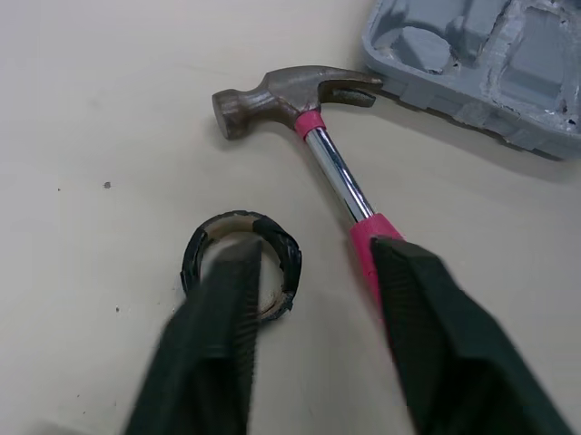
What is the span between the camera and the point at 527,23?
178 mm

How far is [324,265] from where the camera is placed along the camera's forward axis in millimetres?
132

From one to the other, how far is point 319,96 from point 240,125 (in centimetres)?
3.6

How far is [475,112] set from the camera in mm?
151

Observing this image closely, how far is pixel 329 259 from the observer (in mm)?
134

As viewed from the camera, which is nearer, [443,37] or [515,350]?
[515,350]

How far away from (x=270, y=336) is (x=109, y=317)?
5.6 centimetres

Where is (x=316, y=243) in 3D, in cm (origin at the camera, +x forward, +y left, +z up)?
(13.6, -1.1, -0.9)

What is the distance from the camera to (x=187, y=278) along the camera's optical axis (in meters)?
0.122

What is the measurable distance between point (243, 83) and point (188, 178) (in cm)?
5.5

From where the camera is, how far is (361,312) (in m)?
0.124

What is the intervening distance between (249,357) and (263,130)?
10.7 cm

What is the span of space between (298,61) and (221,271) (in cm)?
13.2

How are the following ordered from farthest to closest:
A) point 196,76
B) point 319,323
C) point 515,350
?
point 196,76 → point 319,323 → point 515,350

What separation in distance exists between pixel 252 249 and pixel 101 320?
0.236 ft

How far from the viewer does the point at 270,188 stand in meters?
0.145

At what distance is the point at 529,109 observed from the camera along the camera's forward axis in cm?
15.8

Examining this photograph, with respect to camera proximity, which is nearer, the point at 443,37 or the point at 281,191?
the point at 281,191

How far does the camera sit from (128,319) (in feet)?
0.402

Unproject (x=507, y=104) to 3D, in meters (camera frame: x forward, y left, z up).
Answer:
(0.158, -0.100, 0.052)

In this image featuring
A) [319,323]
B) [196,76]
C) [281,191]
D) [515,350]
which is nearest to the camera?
[515,350]

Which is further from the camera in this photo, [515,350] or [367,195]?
[367,195]

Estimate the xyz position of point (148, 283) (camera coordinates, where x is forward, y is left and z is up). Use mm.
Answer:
(127, 49, -23)
